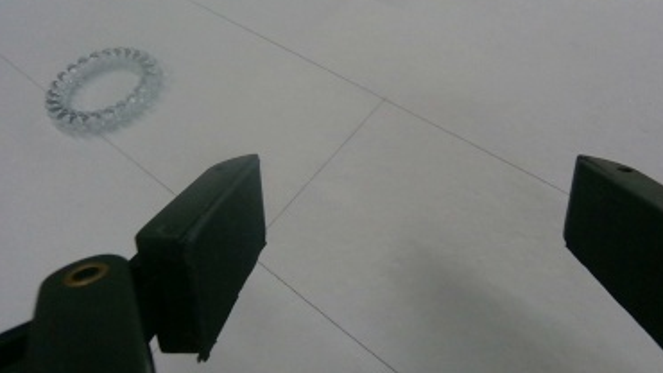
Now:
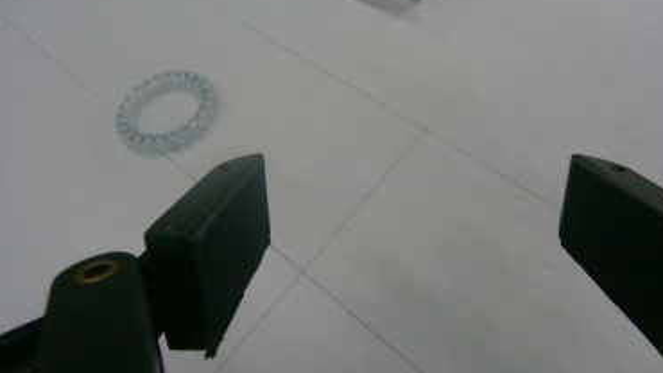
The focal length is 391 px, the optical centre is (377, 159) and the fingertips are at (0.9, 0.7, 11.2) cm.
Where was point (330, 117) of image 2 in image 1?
[282, 90]
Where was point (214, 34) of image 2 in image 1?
[161, 12]
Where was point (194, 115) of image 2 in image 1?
[133, 91]
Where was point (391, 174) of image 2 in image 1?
[348, 146]
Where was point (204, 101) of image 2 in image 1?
[146, 77]
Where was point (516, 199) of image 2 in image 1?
[484, 167]
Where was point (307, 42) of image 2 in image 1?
[260, 17]
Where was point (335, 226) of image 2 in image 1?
[285, 202]
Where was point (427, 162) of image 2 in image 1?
[387, 132]
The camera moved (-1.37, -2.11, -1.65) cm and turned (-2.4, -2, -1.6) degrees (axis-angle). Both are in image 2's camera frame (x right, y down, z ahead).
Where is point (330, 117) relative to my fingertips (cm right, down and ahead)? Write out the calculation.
In image 1: (282, 90)
Lens distortion: small
Corrected for the turn = (282, 90) rotated by (2.4, 2, 1.6) degrees = (298, 71)
Disparity in y = 71 − 117 = -46 px
Pixels from centre = 71 − 159 = -88 px
Depth = (focal length × move down − pixels from centre × move ahead) ÷ disparity = (391 × (-2.11) − (-88) × (-1.65)) ÷ (-46) = (-825.01 − 145.2) ÷ (-46) = -970.21 ÷ (-46) = 21.1 cm
Right of the camera = (x − centre x) × depth ÷ focal length = (330 − 377) × 21.1 ÷ 391 = -2.5 cm
Down from the camera = (y − centre y) × depth ÷ focal length = (117 − 159) × 21.1 ÷ 391 = -2.3 cm
Offset = (right, down, depth) − fingertips = (-2.5, -2.3, 21.1) − (0.9, 0.7, 11.2) = (-3.4, -3.0, 9.9) cm
Is that point where the fingertips would close? no
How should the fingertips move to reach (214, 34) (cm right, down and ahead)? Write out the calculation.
In image 1: (161, 12)
Lens distortion: small
Corrected for the turn = (161, 12) rotated by (2.4, 2, 1.6) degrees = (179, -10)
Disparity in y = -10 − 34 = -44 px
Pixels from centre = -10 − 159 = -169 px
Depth = (focal length × move down − pixels from centre × move ahead) ÷ disparity = (391 × (-2.11) − (-169) × (-1.65)) ÷ (-44) = (-825.01 − 278.85) ÷ (-44) = -1103.86 ÷ (-44) = 25.1 cm
Right of the camera = (x − centre x) × depth ÷ focal length = (214 − 377) × 25.1 ÷ 391 = -10.5 cm
Down from the camera = (y − centre y) × depth ÷ focal length = (34 − 159) × 25.1 ÷ 391 = -8.0 cm
Offset = (right, down, depth) − fingertips = (-10.5, -8.0, 25.1) − (0.9, 0.7, 11.2) = (-11.4, -8.7, 13.9) cm
Is that point where the fingertips would close? no
